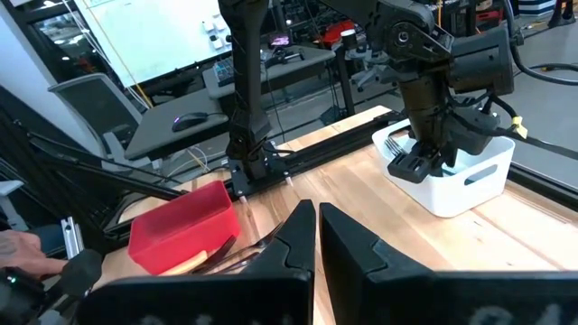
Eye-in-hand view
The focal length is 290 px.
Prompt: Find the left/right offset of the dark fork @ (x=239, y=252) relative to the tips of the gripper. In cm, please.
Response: It's 10.6 centimetres left.

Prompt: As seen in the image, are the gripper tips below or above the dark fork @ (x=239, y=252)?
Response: In the image, the gripper tips are above the dark fork @ (x=239, y=252).

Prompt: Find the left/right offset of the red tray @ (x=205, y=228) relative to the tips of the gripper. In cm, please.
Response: It's 16.4 centimetres left.

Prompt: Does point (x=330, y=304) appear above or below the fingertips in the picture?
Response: Point (x=330, y=304) appears below the fingertips in the picture.

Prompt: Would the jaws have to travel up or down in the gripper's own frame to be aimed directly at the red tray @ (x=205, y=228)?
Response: The gripper should go down.

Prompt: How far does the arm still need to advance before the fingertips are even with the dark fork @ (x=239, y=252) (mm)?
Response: The dark fork @ (x=239, y=252) is 320 millimetres ahead.

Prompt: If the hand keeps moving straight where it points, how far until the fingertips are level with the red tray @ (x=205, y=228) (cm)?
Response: About 33.1 centimetres, forward only.

